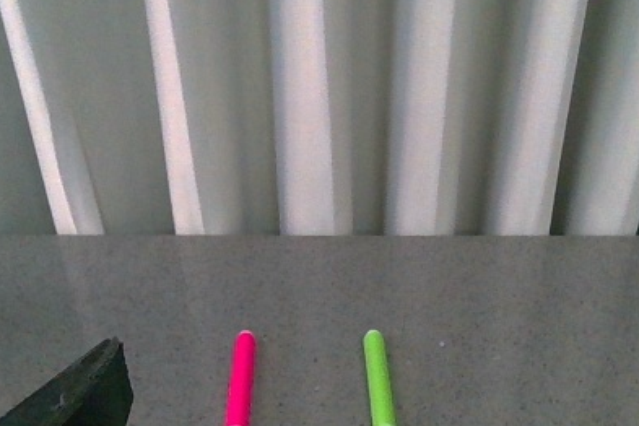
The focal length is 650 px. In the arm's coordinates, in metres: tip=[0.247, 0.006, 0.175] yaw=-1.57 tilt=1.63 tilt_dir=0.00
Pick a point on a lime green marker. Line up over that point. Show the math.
Lime green marker: pixel (384, 423)
Where the gripper would land: below the picture
Error right in the picture ≈ 0.020 m
Error up in the picture ≈ 0.243 m
Picture right, in the arm's axes = (cos(yaw), sin(yaw)) = (cos(-1.57), sin(-1.57)) = (0.001, -1.000)
Picture up, in the arm's axes = (-sin(yaw), cos(yaw)) = (1.000, 0.001)
Move = error right · picture right + error up · picture up = 0.020 · (0.001, -1.000) + 0.243 · (1.000, 0.001) = (0.243, -0.020) m
Target = tip + move = (0.247, 0.006) + (0.243, -0.020) = (0.490, -0.014) m
Length of the move = √(0.243² + (-0.020)²) = 0.244 m
Lined up already (within 0.02 m)? 0.244 ≥ 0.02, so no
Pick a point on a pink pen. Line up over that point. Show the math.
Pink pen: pixel (243, 366)
Where the gripper would land: below the picture
Error right in the picture ≈ -0.080 m
Error up in the picture ≈ 0.296 m
Picture right, in the arm's axes = (cos(yaw), sin(yaw)) = (cos(-1.57), sin(-1.57)) = (0.001, -1.000)
Picture up, in the arm's axes = (-sin(yaw), cos(yaw)) = (1.000, 0.001)
Move = error right · picture right + error up · picture up = -0.080 · (0.001, -1.000) + 0.296 · (1.000, 0.001) = (0.296, 0.080) m
Target = tip + move = (0.247, 0.006) + (0.296, 0.080) = (0.543, 0.086) m
Length of the move = √(0.296² + 0.080²) = 0.307 m
Lined up already (within 0.02 m)? 0.307 ≥ 0.02, so no
